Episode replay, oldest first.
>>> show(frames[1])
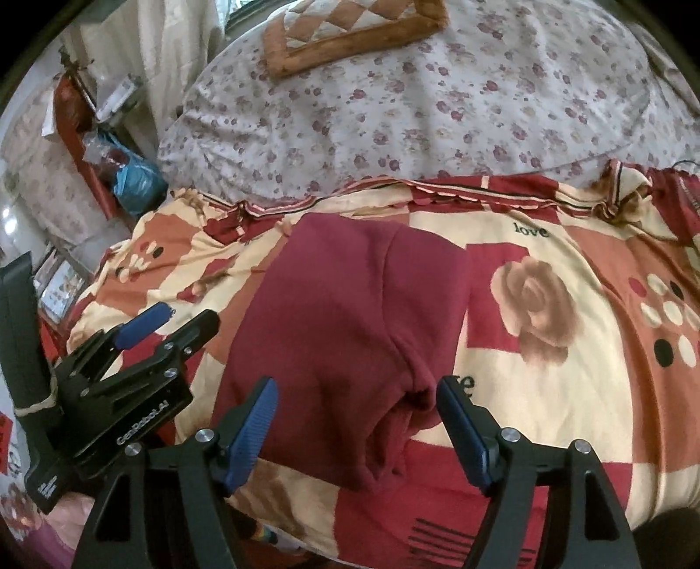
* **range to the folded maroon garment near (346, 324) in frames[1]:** 20.9 cm.
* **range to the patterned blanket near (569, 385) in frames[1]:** 16.8 cm.
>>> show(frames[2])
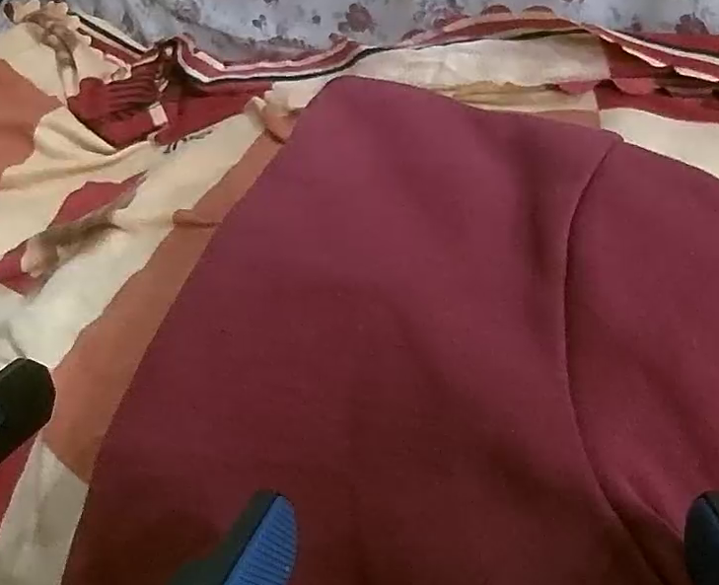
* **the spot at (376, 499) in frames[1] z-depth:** 17.3 cm.
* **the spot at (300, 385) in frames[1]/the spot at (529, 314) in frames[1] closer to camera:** The spot at (300, 385) in frames[1].
